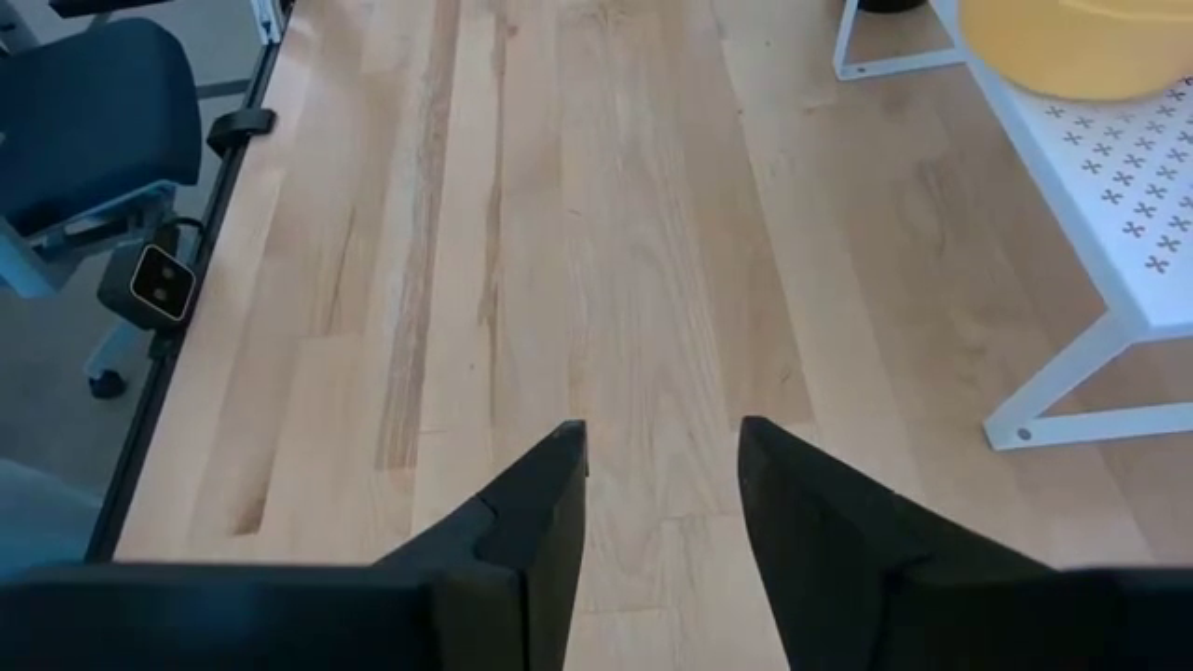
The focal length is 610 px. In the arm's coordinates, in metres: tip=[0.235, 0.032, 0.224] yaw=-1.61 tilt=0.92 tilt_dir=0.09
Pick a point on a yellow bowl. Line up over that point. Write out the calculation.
Yellow bowl: pixel (1087, 49)
Going straight down, the gripper lands at: (698, 612)
Error right in the image ≈ 0.163 m
Error up in the image ≈ 0.170 m
Image right, in the arm's axes = (cos(yaw), sin(yaw)) = (cos(-1.61), sin(-1.61)) = (-0.039, -0.999)
Image up, in the arm's axes = (-sin(yaw), cos(yaw)) = (0.999, -0.039)
Move = error right × image right + error up × image up = 0.163 × (-0.039, -0.999) + 0.170 × (0.999, -0.039) = (0.163, -0.169) m
Target = tip + move = (0.235, 0.032) + (0.163, -0.169) = (0.398, -0.137) m
Length of the move = √(0.163² + (-0.169)²) = 0.235 m
Already lined up (within 0.02 m)? 0.235 ≥ 0.02, so no
